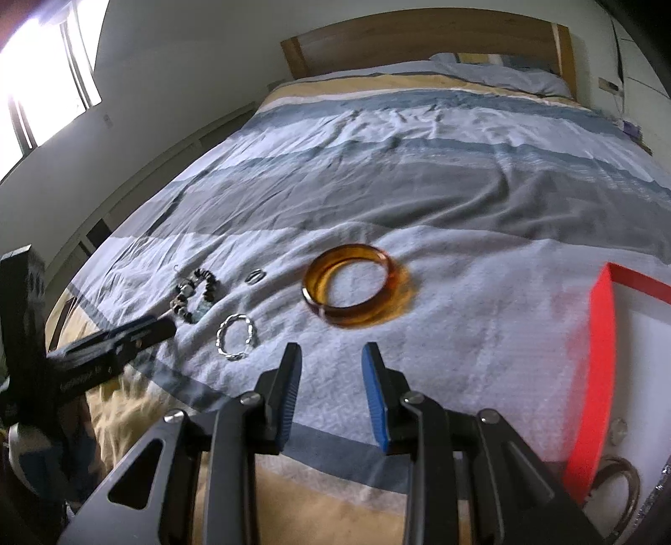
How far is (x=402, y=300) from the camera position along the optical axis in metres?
0.179

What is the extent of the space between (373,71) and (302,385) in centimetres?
140.2

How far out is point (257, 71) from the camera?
4.561 feet

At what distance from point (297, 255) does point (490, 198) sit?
0.693 feet

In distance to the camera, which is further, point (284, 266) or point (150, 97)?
point (150, 97)

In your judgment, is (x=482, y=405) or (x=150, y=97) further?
(x=150, y=97)

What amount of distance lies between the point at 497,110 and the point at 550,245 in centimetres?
59.3

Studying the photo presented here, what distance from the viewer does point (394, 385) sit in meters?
0.087

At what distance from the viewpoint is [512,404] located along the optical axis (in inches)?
4.27

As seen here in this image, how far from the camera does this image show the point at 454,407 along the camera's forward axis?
121mm

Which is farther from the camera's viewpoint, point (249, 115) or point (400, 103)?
point (249, 115)

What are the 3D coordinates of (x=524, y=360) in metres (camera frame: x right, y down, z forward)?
(0.120, 0.049, 0.123)

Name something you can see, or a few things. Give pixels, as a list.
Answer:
- metal bangle [619, 482]
- small ring [619, 430]
- amber bangle [350, 285]
- silver bracelet [236, 336]
- wooden headboard [420, 46]
- red box [596, 369]

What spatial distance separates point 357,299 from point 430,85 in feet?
3.639

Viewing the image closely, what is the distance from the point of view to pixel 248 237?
29.3 centimetres

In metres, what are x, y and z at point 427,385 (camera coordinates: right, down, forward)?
(0.056, 0.060, 0.134)

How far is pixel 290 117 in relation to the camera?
845mm

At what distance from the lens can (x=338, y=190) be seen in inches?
12.01
